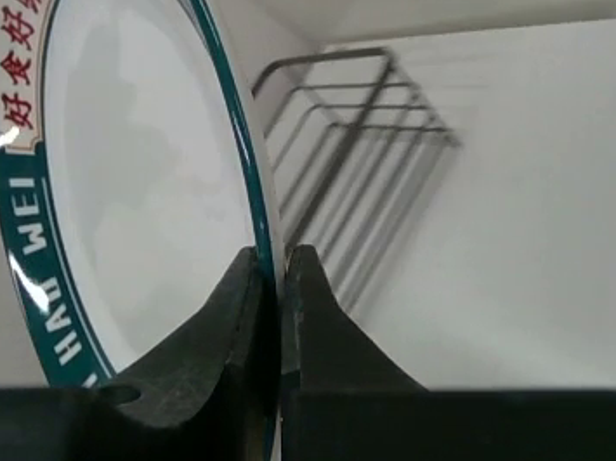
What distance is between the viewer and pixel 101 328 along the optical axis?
0.247m

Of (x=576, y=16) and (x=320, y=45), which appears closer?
(x=576, y=16)

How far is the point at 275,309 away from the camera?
0.113 meters

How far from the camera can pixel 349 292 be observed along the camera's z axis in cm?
59.6

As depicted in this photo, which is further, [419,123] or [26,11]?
[419,123]

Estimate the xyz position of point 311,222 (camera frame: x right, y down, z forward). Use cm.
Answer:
(0.4, -0.9, 70.0)

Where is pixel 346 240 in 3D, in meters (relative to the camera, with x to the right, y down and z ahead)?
(0.035, 0.008, 0.639)

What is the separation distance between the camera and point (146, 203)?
0.693 feet

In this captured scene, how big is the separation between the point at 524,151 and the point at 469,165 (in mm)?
54

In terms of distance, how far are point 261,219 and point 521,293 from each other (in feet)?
1.182

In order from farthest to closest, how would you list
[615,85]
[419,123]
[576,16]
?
[419,123], [576,16], [615,85]

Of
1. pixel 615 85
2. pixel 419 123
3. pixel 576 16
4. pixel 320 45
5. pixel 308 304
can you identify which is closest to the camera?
pixel 308 304

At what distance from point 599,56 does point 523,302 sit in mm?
202

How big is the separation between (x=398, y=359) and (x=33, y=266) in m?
0.316

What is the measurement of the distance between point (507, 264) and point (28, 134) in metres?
0.336

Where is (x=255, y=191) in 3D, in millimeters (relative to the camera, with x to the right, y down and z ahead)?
(-10, -7, 126)

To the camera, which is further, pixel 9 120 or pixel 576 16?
pixel 576 16

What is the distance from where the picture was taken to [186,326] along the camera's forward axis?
99mm

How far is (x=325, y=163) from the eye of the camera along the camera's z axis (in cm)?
73.7

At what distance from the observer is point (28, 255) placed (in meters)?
0.256

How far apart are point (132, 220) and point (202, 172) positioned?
0.046 metres

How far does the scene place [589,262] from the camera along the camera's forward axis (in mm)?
422

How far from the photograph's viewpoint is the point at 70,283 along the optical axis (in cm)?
25.3
